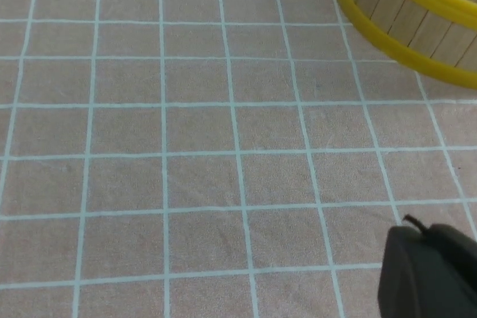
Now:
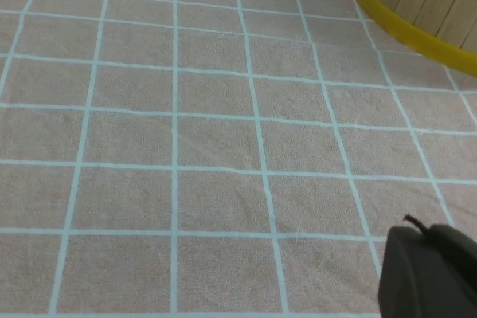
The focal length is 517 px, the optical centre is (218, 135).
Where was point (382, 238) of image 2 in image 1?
[343, 265]
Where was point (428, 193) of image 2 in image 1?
[387, 217]
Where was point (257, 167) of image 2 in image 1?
[238, 202]
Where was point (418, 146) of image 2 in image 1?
[382, 167]
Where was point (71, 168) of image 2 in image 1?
[77, 219]
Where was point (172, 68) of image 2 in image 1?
[161, 104]
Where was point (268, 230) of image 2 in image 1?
[246, 266]
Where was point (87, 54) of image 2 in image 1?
[83, 97]
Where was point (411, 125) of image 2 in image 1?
[378, 145]
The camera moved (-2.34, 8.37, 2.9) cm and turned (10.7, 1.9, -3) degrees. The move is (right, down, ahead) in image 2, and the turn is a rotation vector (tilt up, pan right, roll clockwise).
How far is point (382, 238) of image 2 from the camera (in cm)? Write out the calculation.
Match in image 1: (343, 265)
Lens distortion: small
Corrected for the turn = (343, 265) rotated by (-10.7, -1.9, 3) degrees = (323, 379)
Parallax in y = 379 - 238 = 141 px
Pixels from centre = 379 - 135 = 244 px
Depth = (focal length × move down - pixels from centre × move ahead) / parallax = (517 × 8.37 - 244 × 2.9) / 141 = (4327.29 - 707.6) / 141 = 3619.69 / 141 = 25.7 cm
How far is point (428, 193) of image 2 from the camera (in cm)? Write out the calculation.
Match in image 1: (387, 217)
Lens distortion: small
Corrected for the turn = (387, 217) rotated by (-10.7, -1.9, 3) degrees = (369, 328)
Parallax in y = 328 - 193 = 135 px
Pixels from centre = 328 - 135 = 193 px
Depth = (focal length × move down - pixels from centre × move ahead) / parallax = (517 × 8.37 - 193 × 2.9) / 135 = (4327.29 - 559.7) / 135 = 3767.59 / 135 = 27.9 cm
